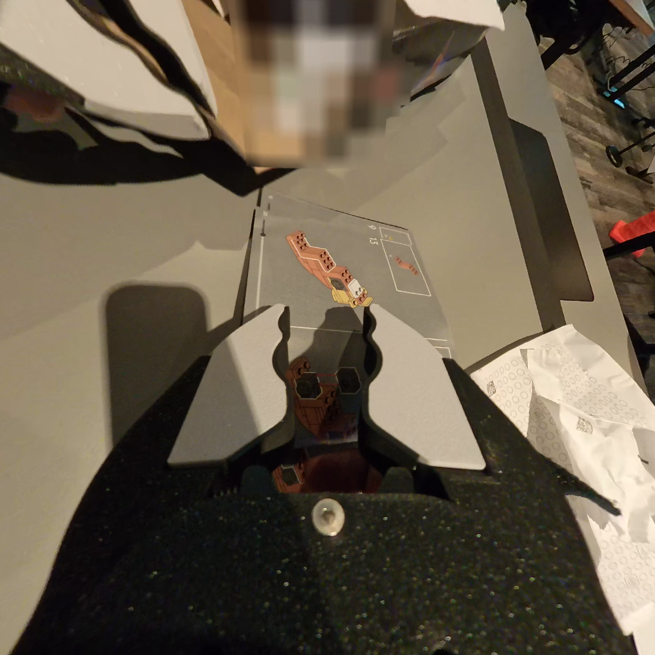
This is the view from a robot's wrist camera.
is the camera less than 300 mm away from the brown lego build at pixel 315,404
Yep
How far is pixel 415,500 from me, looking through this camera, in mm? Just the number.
52
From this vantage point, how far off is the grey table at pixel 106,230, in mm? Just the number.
150
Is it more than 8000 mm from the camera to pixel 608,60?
Nope
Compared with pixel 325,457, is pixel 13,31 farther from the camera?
Nope
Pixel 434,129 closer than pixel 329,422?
Nope
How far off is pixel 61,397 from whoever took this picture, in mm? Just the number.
127
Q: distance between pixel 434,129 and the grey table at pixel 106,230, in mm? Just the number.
318
